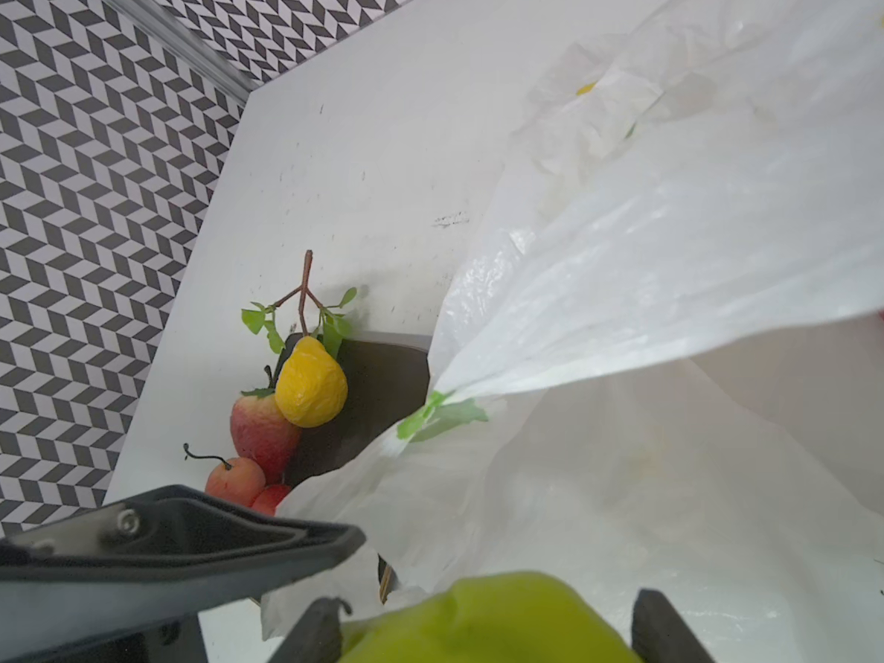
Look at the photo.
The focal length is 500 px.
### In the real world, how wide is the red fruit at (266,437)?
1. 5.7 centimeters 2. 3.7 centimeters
1

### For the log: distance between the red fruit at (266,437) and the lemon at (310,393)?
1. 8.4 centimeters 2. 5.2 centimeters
2

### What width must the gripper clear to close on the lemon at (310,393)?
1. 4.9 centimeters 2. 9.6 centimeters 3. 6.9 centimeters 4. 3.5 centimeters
1

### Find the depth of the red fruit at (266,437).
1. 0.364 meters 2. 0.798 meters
1

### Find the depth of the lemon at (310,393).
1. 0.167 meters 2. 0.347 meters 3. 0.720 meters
2

